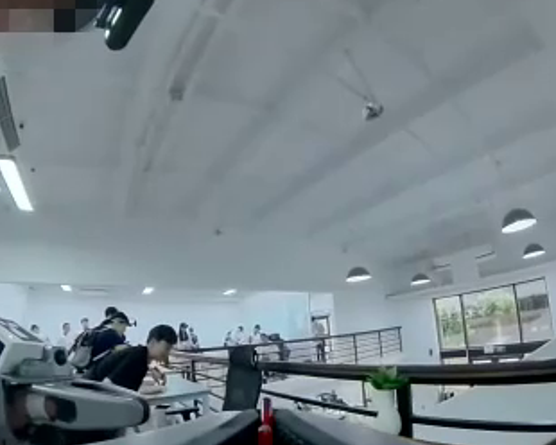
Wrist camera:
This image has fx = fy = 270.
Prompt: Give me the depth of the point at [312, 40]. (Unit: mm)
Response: Depth: 2577 mm.

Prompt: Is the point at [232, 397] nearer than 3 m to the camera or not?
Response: Yes

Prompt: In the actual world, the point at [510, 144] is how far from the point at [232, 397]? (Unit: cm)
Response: About 557.5 cm apart.

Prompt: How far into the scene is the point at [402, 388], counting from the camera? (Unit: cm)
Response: About 103.8 cm.

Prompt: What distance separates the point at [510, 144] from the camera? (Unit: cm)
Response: The depth is 391.7 cm.

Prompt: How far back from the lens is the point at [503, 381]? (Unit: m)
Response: I'd estimate 0.731 m.

